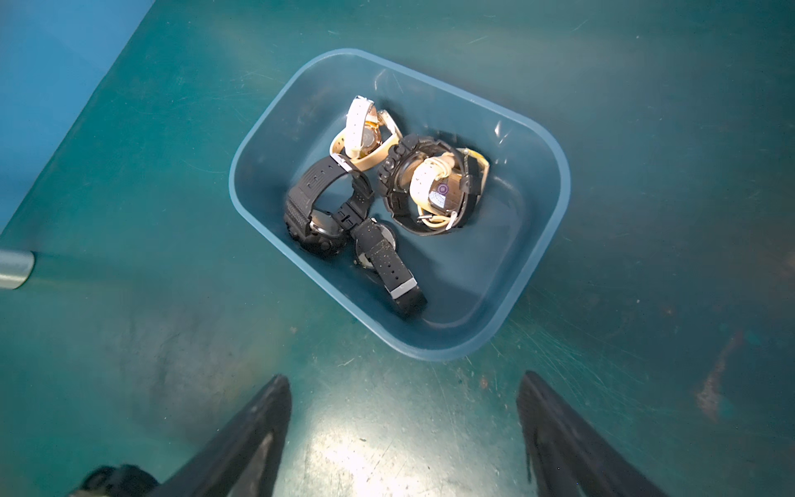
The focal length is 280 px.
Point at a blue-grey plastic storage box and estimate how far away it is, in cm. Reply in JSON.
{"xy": [473, 266], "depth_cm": 23.4}
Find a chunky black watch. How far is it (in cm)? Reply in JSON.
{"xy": [415, 147], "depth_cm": 21.9}
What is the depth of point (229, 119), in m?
0.354
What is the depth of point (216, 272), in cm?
29.2
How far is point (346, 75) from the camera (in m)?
0.268
